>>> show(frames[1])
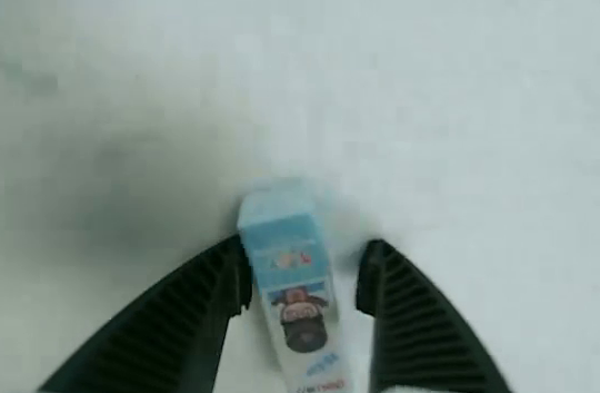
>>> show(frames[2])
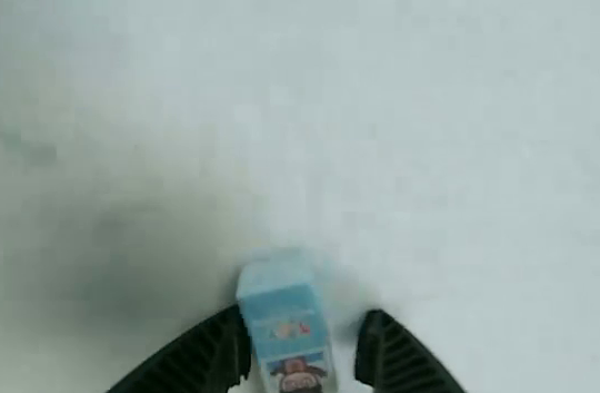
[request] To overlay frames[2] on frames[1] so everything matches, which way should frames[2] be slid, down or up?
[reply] up
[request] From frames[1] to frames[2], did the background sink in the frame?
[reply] yes
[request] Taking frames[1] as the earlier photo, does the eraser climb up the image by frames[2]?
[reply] no
